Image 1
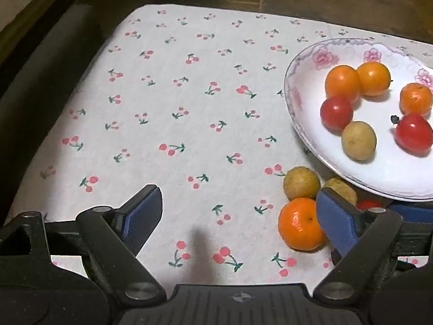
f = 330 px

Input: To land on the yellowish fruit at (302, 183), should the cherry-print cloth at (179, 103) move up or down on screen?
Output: Down.
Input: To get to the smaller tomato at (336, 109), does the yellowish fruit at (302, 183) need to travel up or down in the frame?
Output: Up.
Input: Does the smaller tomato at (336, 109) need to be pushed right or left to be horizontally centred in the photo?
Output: Left.
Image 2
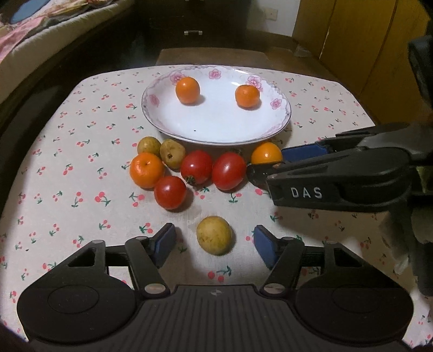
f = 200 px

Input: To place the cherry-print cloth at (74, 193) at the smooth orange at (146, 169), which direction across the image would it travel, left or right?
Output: Right.
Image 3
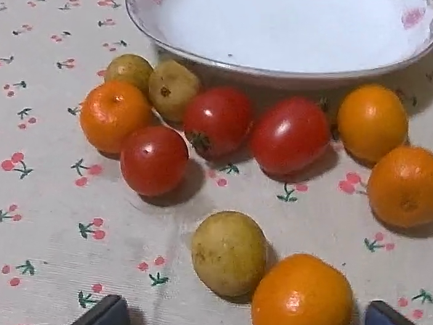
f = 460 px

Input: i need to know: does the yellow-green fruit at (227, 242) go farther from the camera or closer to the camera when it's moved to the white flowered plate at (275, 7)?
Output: Farther.
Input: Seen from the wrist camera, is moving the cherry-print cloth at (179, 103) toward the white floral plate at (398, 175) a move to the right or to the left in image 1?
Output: Right.
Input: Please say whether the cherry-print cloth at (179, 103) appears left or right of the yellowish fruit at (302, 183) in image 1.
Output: Left.
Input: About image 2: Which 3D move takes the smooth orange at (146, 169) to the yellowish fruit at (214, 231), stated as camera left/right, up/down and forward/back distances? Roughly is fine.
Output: Right by 0.06 m, down by 0.05 m and back by 0.03 m.
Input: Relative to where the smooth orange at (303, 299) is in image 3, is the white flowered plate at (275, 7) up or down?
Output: Up.
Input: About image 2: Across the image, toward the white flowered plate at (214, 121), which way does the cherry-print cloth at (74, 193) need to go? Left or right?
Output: Right.
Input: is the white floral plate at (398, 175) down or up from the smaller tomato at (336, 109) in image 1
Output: Down.
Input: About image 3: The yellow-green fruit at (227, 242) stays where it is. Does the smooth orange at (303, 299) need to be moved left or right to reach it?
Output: Left.
